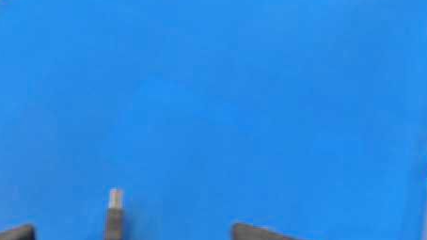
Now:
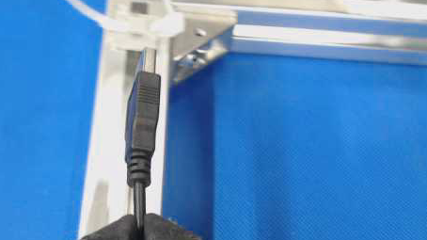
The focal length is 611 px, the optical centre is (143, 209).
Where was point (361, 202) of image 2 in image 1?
out of view
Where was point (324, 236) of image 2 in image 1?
out of view
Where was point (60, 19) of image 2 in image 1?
[381, 152]
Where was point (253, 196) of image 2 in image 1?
out of view
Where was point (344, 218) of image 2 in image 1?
out of view
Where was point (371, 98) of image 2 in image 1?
out of view
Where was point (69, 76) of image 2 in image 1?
[389, 209]
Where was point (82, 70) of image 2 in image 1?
[402, 206]
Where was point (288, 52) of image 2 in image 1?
out of view
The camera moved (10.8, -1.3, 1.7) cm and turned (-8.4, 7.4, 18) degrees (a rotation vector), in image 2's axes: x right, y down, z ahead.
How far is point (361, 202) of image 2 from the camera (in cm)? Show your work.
In image 1: out of view, so can't triangulate
Estimated depth ~ 25.9 cm
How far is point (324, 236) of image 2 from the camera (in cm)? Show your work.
In image 1: out of view, so can't triangulate
Estimated depth ~ 25.1 cm
